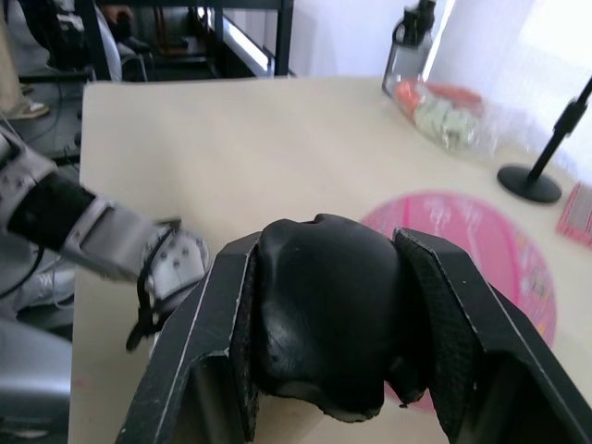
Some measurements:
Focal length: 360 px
> Pixel 310,373 closer than pixel 460,233? (Y/N)
Y
> Report the depth value at pixel 15,383. Use m.
~0.406 m
> Estimate how far from the lens pixel 531,266 is. Use m.
~0.243 m
> At what distance from the camera does pixel 110,266 appear in m?
~0.292 m
> Who's closer to the camera, pixel 393,384 or pixel 486,141?
pixel 393,384
> What is the distance between pixel 110,266 and pixel 393,384, measured point to point in m?
~0.282 m
